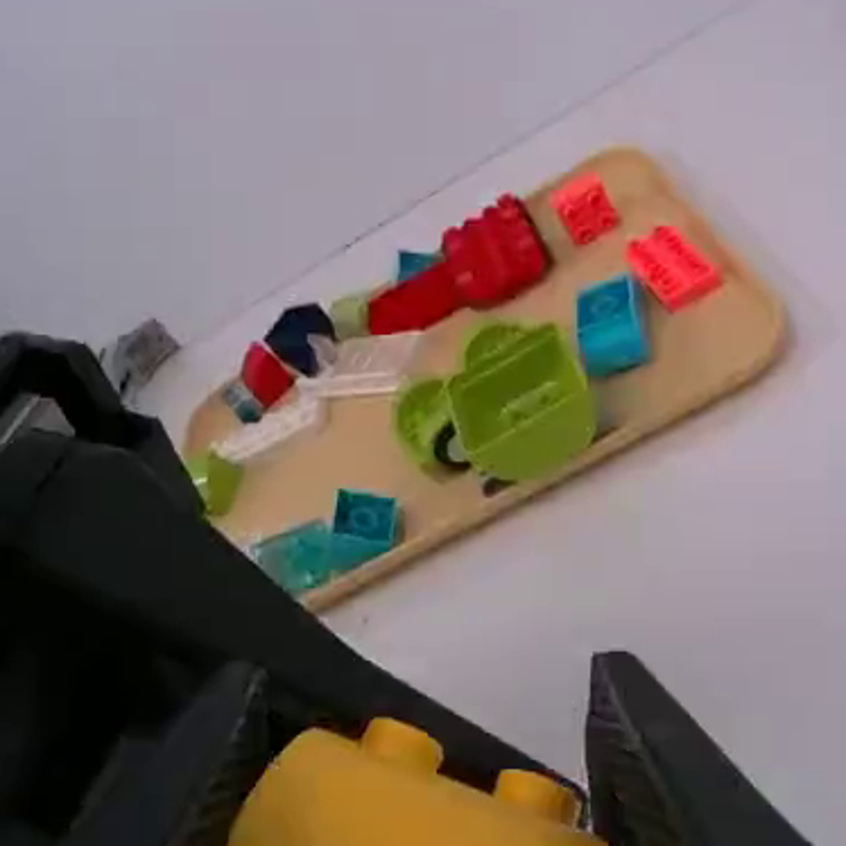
Q1. To back away from the square blue block at x=614, y=329, should the gripper move toward the right or left side of the image?
(1) left
(2) right
A1. (1)

Q2. Of the gripper's right or left sides in the wrist camera view, which one lacks the square blue block at x=614, y=329?
(1) left
(2) right
A2. (1)

